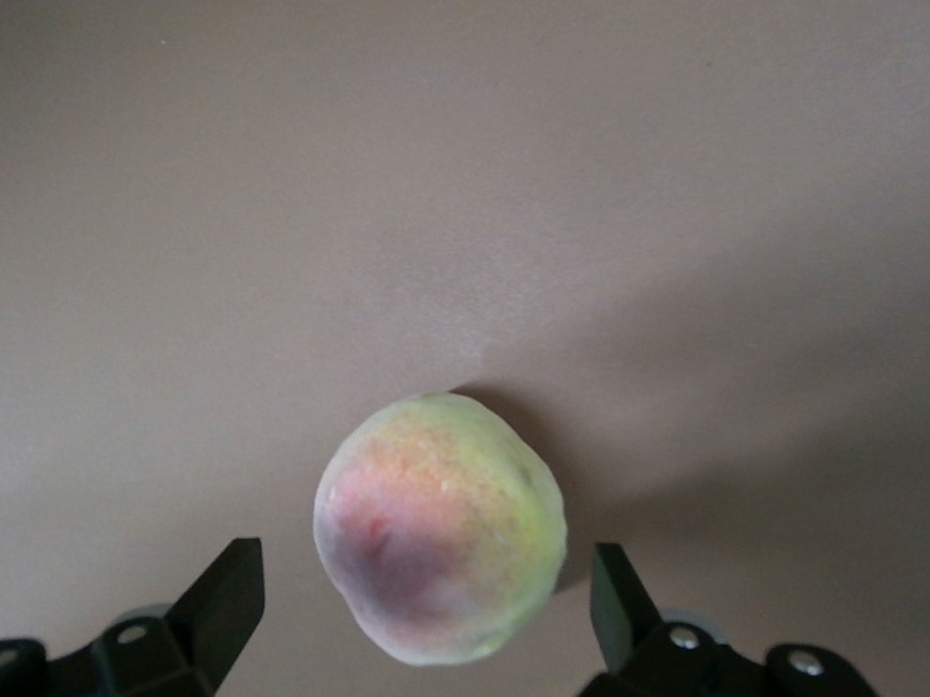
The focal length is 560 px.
To center the peach at (441, 519) on the tool axis, the gripper moves zero centimetres right and two centimetres up.
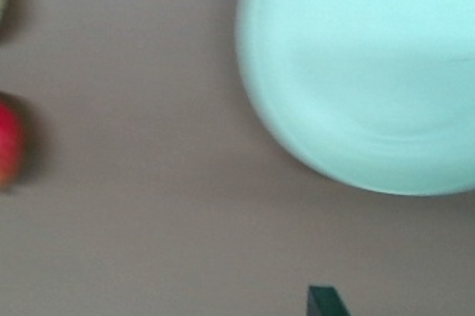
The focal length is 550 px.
To center the round pale green matte plate at (431, 17) on the tool axis, the gripper moves eighteen centimetres right and nine centimetres up.
